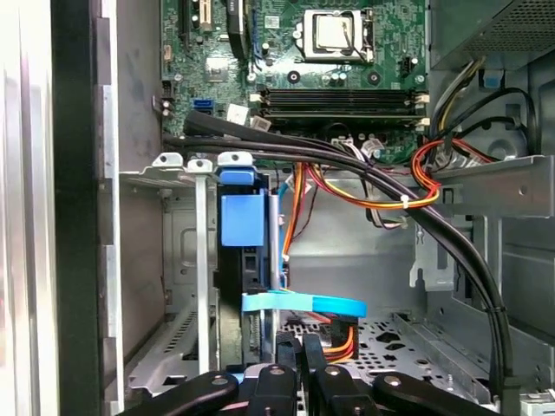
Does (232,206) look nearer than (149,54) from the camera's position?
Yes

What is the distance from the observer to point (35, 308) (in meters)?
0.328

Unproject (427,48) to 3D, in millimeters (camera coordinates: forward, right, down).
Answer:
(326, 144, -157)

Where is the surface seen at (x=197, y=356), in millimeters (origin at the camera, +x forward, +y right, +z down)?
(216, -51, 91)

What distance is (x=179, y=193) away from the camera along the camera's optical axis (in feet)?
1.063

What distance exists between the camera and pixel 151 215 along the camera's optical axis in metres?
0.287

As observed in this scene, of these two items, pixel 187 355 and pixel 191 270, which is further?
pixel 191 270

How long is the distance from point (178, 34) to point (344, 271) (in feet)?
0.885

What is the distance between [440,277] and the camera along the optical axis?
0.279 metres

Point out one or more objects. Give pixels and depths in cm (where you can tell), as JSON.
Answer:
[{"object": "blue flat cable", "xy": [303, 303]}, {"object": "disk", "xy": [244, 218], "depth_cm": 17.4}]

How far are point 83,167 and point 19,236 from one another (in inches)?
9.30

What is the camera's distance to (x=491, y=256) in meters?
0.231

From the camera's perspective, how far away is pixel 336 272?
1.097 feet

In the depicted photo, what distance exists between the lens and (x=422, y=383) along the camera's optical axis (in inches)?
4.05

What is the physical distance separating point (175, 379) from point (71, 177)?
4.69 inches

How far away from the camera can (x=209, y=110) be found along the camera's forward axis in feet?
1.002

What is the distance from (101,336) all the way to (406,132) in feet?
0.958
